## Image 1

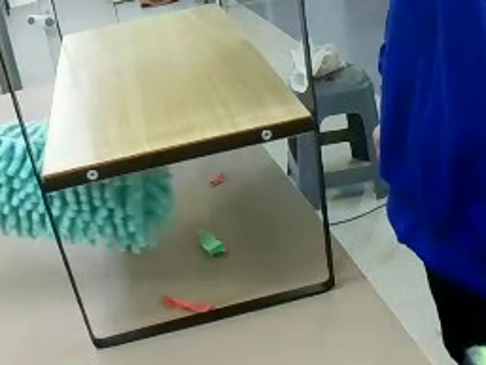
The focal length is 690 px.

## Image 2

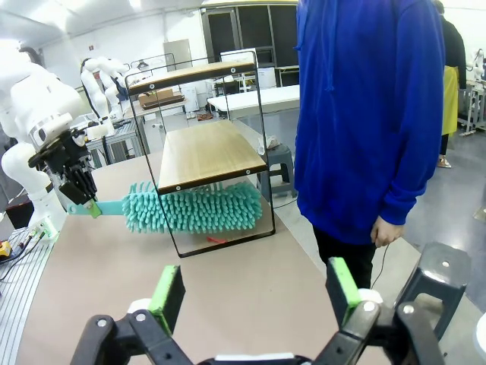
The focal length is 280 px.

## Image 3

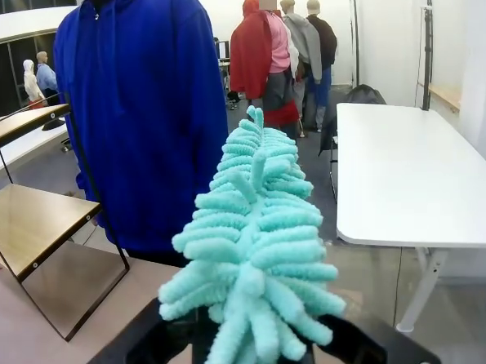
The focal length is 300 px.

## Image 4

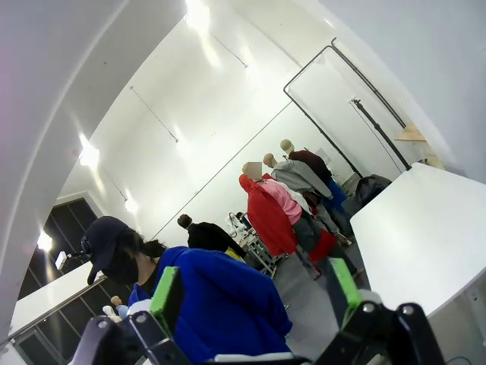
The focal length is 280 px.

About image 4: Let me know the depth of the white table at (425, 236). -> ~84.4 centimeters
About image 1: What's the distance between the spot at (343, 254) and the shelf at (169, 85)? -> ~21.8 centimeters
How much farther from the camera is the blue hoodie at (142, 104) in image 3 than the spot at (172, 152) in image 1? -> 12.3 centimeters
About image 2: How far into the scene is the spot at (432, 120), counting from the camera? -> ~41.5 centimeters
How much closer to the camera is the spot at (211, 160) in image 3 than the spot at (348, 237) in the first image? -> 149.2 centimeters
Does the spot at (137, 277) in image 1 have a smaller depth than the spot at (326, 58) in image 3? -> Yes
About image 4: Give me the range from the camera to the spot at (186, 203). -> ~574.9 centimeters
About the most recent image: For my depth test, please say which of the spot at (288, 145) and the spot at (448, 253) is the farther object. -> The spot at (288, 145)
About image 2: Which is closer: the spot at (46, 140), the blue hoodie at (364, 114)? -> The spot at (46, 140)
